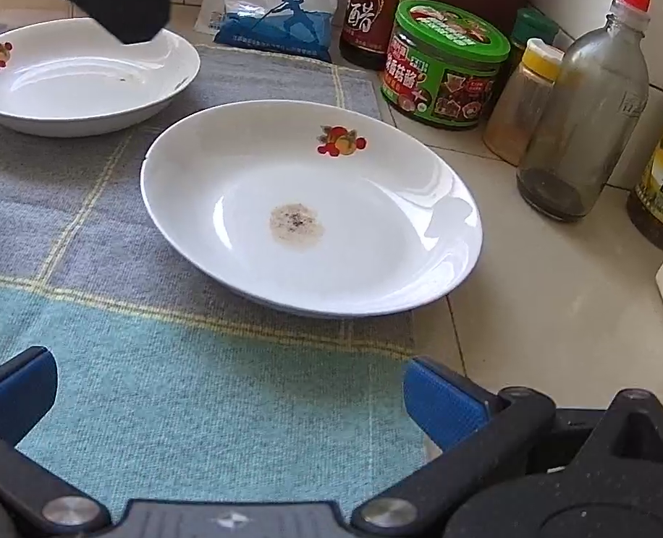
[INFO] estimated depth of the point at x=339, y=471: 20.1 cm
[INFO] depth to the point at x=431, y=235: 29.7 cm
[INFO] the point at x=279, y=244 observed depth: 27.8 cm
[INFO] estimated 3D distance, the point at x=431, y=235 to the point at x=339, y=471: 14.5 cm
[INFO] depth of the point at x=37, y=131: 28.5 cm
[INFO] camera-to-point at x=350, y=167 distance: 34.1 cm
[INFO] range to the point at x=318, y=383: 23.0 cm
